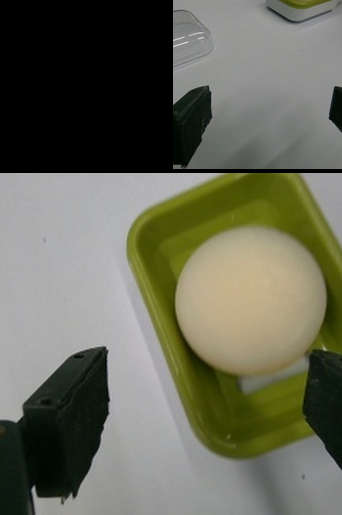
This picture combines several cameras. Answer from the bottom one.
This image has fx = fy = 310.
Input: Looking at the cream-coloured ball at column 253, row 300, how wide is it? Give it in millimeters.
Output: Approximately 64 mm.
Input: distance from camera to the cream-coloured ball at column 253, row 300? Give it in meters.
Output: Approximately 0.128 m.
